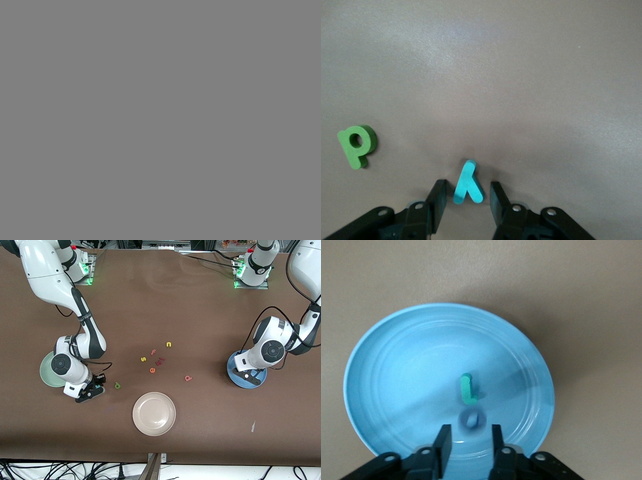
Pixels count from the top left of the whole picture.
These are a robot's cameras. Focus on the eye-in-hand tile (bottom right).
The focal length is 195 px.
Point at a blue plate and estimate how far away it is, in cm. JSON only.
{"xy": [386, 365], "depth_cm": 18.7}
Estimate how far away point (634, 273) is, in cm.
16.9
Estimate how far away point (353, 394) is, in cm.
18.3
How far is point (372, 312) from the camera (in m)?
0.182
